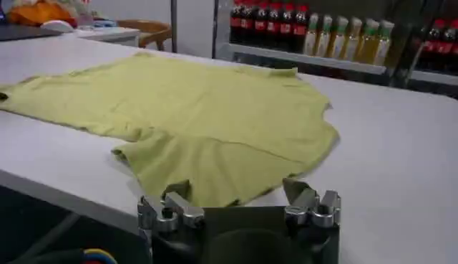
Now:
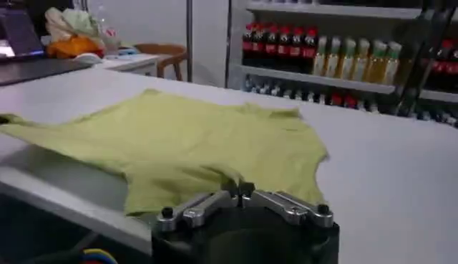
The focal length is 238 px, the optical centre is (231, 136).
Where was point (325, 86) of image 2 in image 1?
[316, 66]
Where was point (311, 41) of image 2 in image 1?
[302, 18]
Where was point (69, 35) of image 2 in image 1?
[35, 0]
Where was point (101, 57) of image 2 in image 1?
[73, 27]
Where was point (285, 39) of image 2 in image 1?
[275, 16]
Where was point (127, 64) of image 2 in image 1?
[105, 34]
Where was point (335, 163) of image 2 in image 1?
[337, 128]
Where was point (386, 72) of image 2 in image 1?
[378, 51]
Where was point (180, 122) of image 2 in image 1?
[161, 87]
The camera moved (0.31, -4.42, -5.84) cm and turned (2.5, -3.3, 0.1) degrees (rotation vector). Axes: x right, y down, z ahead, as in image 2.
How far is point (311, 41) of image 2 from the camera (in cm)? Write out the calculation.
In image 1: (302, 18)
Lens distortion: small
Without the rotation = (302, 18) rotated by (-2.5, 3.3, -0.1) degrees = (315, 28)
Shift in y = 28 - 41 = -13 px
Pixels from centre = 28 - 136 = -108 px
Depth = (focal length * move down - pixels from centre * move ahead) / shift = (238 * (-4.42) - (-108) * (-5.84)) / (-13) = (-1051.96 - 630.72) / (-13) = -1682.68 / (-13) = 129.4 cm
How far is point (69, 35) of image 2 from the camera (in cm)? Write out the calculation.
In image 1: (35, 0)
Lens distortion: small
Without the rotation = (35, 0) rotated by (-2.5, 3.3, -0.1) degrees = (61, 19)
Shift in y = 19 - 35 = -16 px
Pixels from centre = 19 - 136 = -117 px
Depth = (focal length * move down - pixels from centre * move ahead) / shift = (238 * (-4.42) - (-117) * (-5.84)) / (-16) = (-1051.96 - 683.28) / (-16) = -1735.24 / (-16) = 108.5 cm
